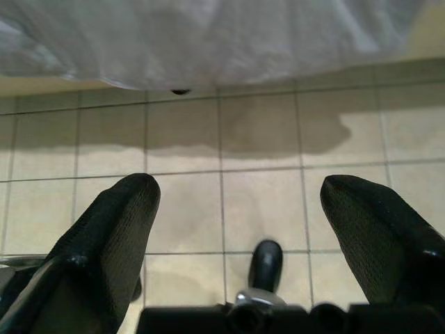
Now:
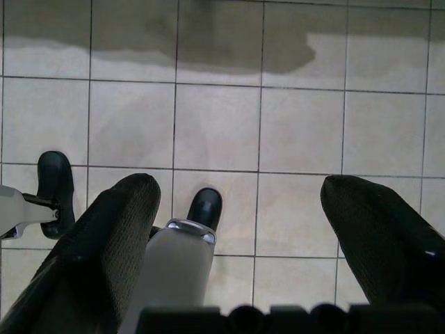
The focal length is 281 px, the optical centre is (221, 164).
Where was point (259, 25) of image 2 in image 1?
[293, 112]
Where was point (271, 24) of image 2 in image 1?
[304, 110]
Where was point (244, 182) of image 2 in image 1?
[295, 263]
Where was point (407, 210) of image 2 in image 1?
on the gripper
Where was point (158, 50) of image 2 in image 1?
[203, 143]
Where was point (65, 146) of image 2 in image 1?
hidden
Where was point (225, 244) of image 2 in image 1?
hidden
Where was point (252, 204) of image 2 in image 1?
[306, 286]
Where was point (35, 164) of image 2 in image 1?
hidden
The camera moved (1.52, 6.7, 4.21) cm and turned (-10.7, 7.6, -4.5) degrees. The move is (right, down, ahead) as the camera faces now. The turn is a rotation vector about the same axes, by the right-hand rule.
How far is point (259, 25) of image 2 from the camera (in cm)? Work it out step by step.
In image 1: (293, 112)
Lens distortion: small
Corrected for the turn = (293, 112) rotated by (10.7, -7.6, 4.5) degrees = (263, 62)
Shift in y = 62 - 25 = 37 px
Pixels from centre = 62 - 164 = -102 px
Depth = (focal length · move down - pixels from centre · move ahead) / shift = (281 · 6.7 - (-102) · 4.21) / 37 = (1882.7 - (-429.42)) / 37 = 2312.12 / 37 = 62.5 cm
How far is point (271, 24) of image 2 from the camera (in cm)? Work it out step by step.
In image 1: (304, 110)
Lens distortion: small
Corrected for the turn = (304, 110) rotated by (10.7, -7.6, 4.5) degrees = (274, 61)
Shift in y = 61 - 24 = 37 px
Pixels from centre = 61 - 164 = -103 px
Depth = (focal length · move down - pixels from centre · move ahead) / shift = (281 · 6.7 - (-103) · 4.21) / 37 = (1882.7 - (-433.63)) / 37 = 2316.33 / 37 = 62.6 cm
